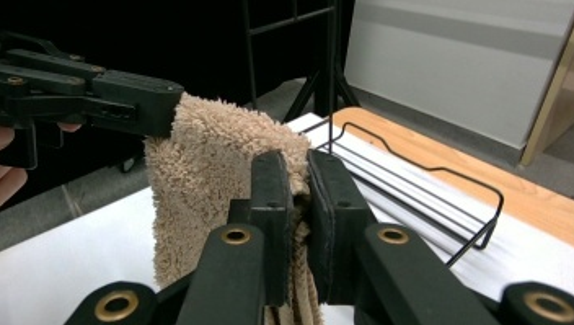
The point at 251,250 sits 66 millimetres from the camera.
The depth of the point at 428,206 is 393 millimetres.
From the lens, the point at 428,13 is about 1389 millimetres away.
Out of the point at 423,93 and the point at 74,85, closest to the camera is the point at 74,85.
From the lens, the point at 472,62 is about 1343 millimetres away.
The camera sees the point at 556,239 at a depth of 350 millimetres.
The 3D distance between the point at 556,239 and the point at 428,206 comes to 113 millimetres.
